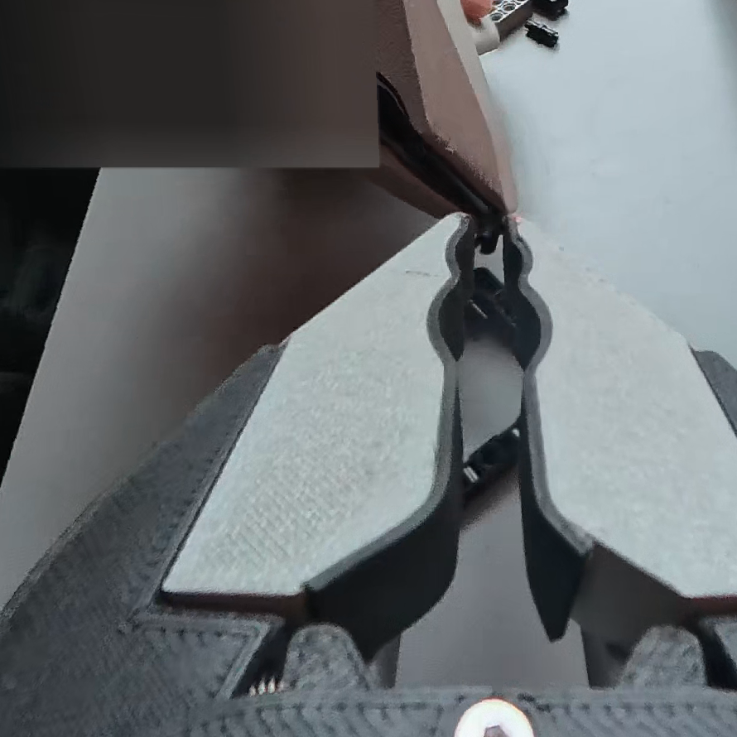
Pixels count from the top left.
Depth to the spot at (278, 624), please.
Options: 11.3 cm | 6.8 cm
6.8 cm
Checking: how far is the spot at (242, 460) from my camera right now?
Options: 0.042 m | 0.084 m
0.084 m
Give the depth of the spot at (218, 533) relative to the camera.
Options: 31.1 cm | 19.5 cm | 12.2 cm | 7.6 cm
7.6 cm
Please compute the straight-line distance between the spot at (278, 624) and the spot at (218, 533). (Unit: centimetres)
1.3 cm
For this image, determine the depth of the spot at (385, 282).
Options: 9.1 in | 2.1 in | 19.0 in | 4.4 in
4.4 in
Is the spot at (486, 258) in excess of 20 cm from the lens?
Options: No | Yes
No
